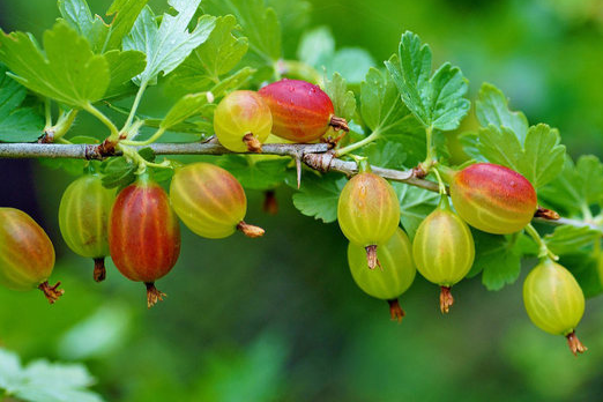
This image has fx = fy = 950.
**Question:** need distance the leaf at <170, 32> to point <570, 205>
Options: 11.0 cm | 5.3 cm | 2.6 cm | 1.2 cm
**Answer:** 11.0 cm

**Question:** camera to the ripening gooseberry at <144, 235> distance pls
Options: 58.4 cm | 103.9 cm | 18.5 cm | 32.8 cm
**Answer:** 18.5 cm

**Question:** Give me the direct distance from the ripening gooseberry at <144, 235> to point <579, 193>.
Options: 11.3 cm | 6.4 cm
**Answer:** 11.3 cm

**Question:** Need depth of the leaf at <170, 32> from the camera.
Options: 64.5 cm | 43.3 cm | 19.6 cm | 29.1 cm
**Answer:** 19.6 cm

